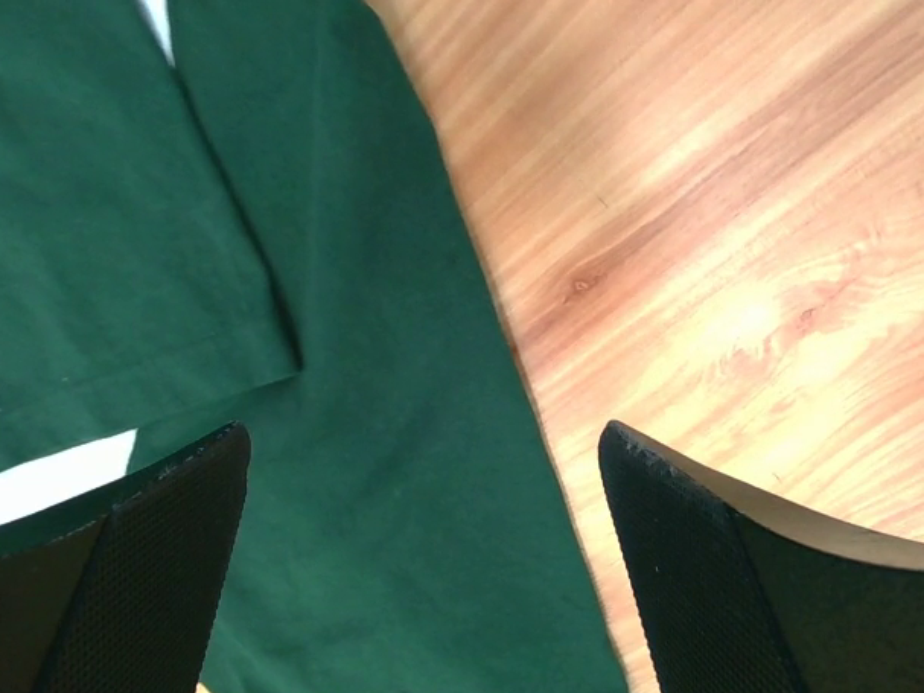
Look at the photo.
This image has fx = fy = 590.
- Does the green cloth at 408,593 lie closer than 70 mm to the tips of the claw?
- No.
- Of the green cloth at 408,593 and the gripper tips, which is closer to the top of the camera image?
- The gripper tips.
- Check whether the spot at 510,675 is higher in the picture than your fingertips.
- No.
